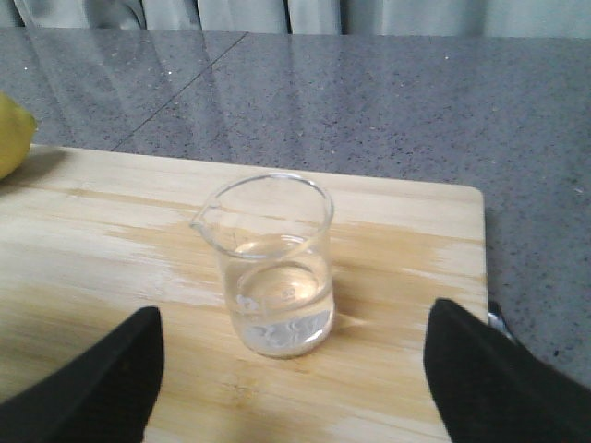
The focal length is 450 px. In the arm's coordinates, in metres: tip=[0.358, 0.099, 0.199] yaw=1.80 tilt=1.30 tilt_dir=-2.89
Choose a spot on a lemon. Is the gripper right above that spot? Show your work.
Lemon: at (17, 122)
Going straight down, the gripper lands: below the image
Gap right in the image: about -0.174 m
Gap up in the image: about 0.191 m
Image right, in the arm's axes = (cos(yaw), sin(yaw)) = (cos(1.80), sin(1.80)) = (-0.227, 0.974)
Image up, in the arm's axes = (-sin(yaw), cos(yaw)) = (-0.974, -0.227)
Move = gap right * image right + gap up * image up = -0.174 * (-0.227, 0.974) + 0.191 * (-0.974, -0.227) = (-0.147, -0.213) m
Goal = tip + move = (0.358, 0.099) + (-0.147, -0.213) = (0.211, -0.114) m
Length of the move = sqrt((-0.147)^2 + (-0.213)^2) = 0.259 m
Lined up (within 0.02 m)? 0.259 >= 0.02, so no
